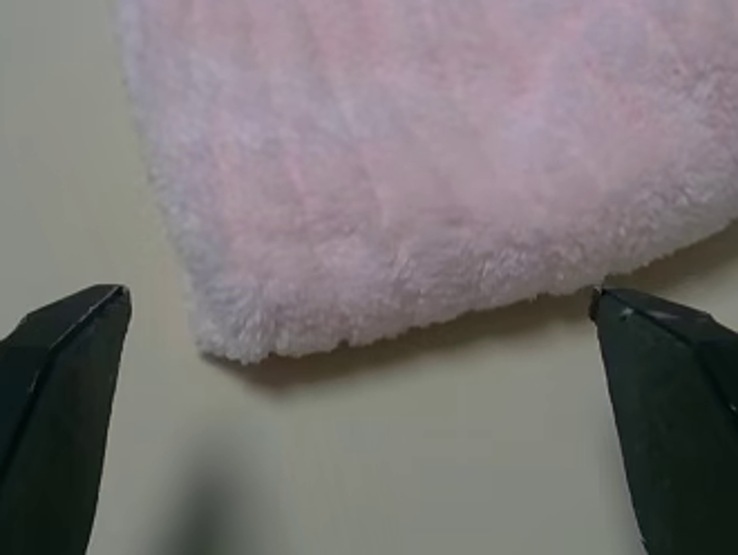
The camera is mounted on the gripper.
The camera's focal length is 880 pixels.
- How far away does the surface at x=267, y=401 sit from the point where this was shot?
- About 16.1 centimeters from the camera.
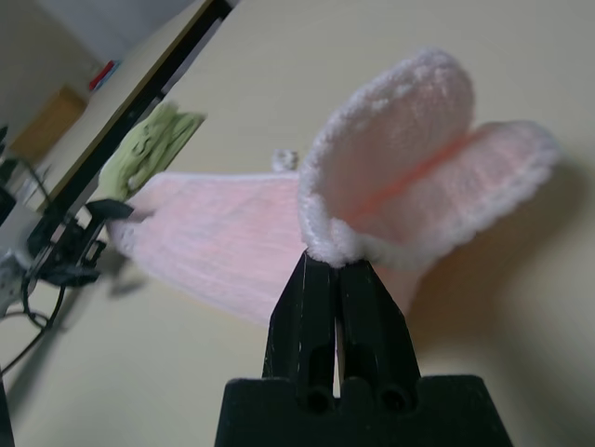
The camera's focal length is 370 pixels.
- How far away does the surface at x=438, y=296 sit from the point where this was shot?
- About 19.1 centimeters from the camera.
